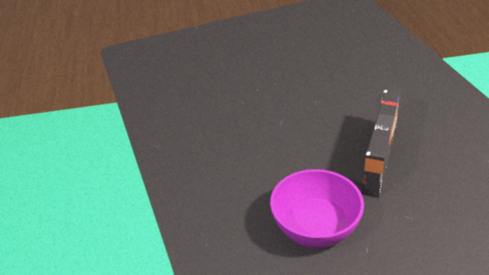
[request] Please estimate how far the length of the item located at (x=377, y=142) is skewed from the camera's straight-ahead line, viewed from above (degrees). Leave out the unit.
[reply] 22
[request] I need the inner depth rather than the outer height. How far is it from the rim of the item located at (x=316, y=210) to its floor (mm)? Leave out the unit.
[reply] 25
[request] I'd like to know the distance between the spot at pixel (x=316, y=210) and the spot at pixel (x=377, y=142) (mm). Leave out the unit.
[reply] 81
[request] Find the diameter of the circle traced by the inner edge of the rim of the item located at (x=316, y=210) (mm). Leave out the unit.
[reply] 74
